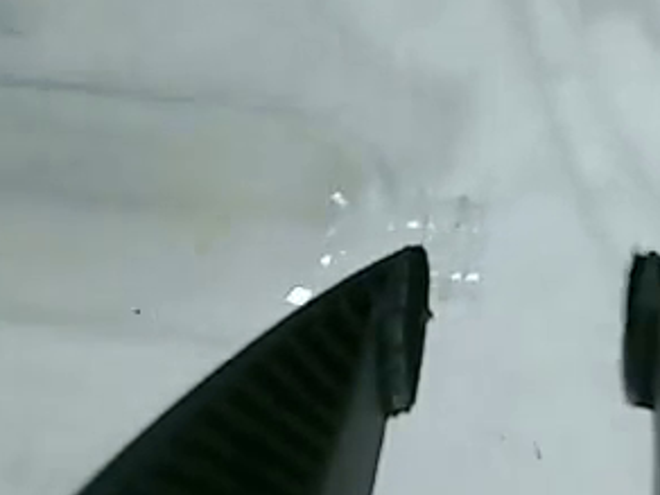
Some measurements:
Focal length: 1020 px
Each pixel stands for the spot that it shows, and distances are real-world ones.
How distant is the spot at pixel (645,224) from the spot at pixel (611,16)?

42 mm

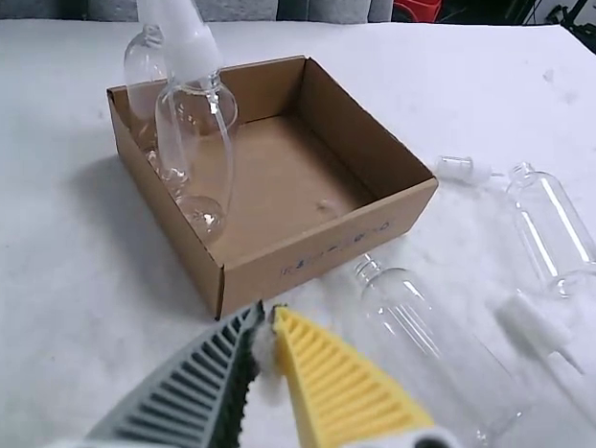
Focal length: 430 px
How distant is the spot at pixel (97,381) from the spot at pixel (588,285)?

347 mm

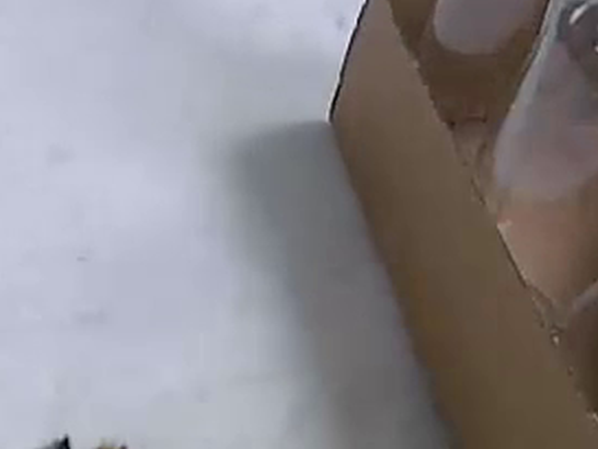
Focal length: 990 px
How distant is the spot at pixel (388,362) from the spot at pixel (147,434)?

69 mm

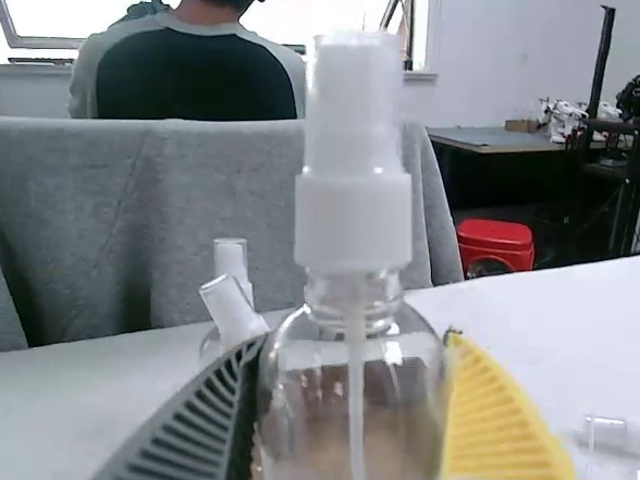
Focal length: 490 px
How distant is the spot at pixel (46,182) from the spot at pixel (423,8)?

2326 mm

